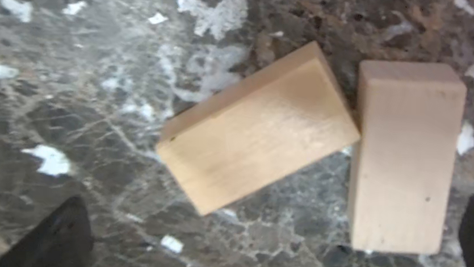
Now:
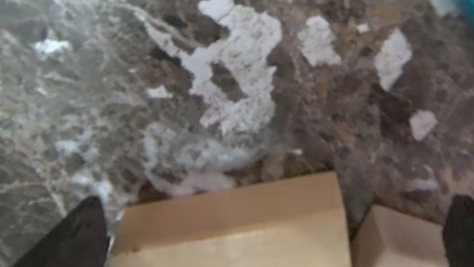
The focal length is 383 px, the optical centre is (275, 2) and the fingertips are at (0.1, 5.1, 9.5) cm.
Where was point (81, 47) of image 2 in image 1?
[93, 2]
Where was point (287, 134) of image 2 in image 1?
[265, 21]
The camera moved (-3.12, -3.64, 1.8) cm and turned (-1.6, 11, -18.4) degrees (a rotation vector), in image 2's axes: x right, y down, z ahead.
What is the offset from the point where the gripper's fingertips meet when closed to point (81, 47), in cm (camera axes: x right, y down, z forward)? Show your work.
In image 1: (93, 2)
Lens distortion: small
Without the rotation = (93, 2) rotated by (1.6, -11, 18.4) degrees = (6, -86)
Shift in y = -86 - 47 = -133 px
Pixels from centre = -86 - 2 = -88 px
Depth = (focal length · move down - pixels from centre · move ahead) / shift = (383 · (-3.64) - (-88) · 1.8) / (-133) = (-1394.12 - (-158.4)) / (-133) = -1235.72 / (-133) = 9.3 cm
Right of the camera = (x - centre x) · depth / focal length = (81 - 275) · 9.3 / 383 = -4.7 cm
Down from the camera = (y - centre y) · depth / focal length = (47 - 2) · 9.3 / 383 = 1.1 cm
From the fingertips = (right, down, depth) - fingertips = (-4.7, 1.1, 9.3) - (0.1, 5.1, 9.5) = (-4.8, -4.0, -0.2) cm
Between the fingers? no
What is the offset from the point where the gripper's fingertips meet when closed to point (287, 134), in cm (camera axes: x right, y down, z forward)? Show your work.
In image 1: (265, 21)
Lens distortion: small
Without the rotation = (265, 21) rotated by (1.6, -11, 18.4) degrees = (187, -5)
Shift in y = -5 - 134 = -139 px
Pixels from centre = -5 - 2 = -7 px
Depth = (focal length · move down - pixels from centre · move ahead) / shift = (383 · (-3.64) - (-7) · 1.8) / (-139) = (-1394.12 - (-12.6)) / (-139) = -1381.52 / (-139) = 9.9 cm
Right of the camera ≈ 0.3 cm
Down from the camera ≈ 3.2 cm
From the fingertips = (right, down, depth) - fingertips = (0.3, 3.2, 9.9) - (0.1, 5.1, 9.5) = (0.2, -1.9, 0.4) cm
Between the fingers? maybe
